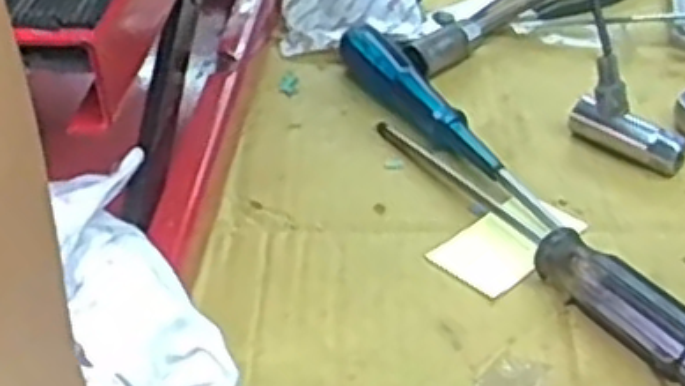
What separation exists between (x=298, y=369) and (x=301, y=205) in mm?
114

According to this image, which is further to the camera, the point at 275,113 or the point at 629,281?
the point at 275,113

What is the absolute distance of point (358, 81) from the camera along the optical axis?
613mm

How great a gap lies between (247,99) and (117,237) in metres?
0.21

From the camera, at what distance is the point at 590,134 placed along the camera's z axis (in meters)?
0.56

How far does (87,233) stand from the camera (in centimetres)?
41.6

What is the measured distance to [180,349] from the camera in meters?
0.39

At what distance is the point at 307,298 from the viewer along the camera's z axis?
475 mm

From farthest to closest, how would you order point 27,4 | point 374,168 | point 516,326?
point 374,168 → point 516,326 → point 27,4

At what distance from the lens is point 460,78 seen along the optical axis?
619 millimetres

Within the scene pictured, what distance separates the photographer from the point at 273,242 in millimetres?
508

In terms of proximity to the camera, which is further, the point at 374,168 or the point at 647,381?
the point at 374,168

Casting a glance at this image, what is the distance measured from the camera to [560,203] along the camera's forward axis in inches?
20.81

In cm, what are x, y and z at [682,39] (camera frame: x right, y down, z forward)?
(21.3, -9.6, 64.4)

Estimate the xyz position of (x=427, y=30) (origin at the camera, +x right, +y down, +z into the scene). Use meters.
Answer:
(0.052, -0.100, 0.644)

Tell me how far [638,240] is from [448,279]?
100 mm

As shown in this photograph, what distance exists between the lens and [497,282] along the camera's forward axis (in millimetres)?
478

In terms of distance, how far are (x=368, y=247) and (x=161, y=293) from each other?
5.21 inches

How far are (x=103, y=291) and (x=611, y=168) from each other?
284 mm

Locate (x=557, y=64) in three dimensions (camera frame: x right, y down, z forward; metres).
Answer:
(0.131, -0.078, 0.628)

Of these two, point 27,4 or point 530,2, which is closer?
point 27,4

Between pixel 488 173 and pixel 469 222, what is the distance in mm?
33

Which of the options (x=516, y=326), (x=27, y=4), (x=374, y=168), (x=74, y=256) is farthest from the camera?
(x=374, y=168)
